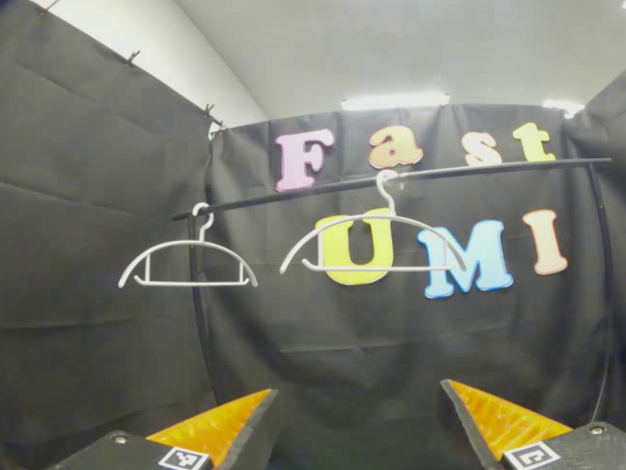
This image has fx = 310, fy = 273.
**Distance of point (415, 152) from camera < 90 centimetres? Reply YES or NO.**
NO

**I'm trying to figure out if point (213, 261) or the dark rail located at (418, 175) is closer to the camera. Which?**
the dark rail located at (418, 175)

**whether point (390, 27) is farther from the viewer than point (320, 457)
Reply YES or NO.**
YES

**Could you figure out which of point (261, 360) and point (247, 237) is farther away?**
point (247, 237)

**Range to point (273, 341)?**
115.6 centimetres

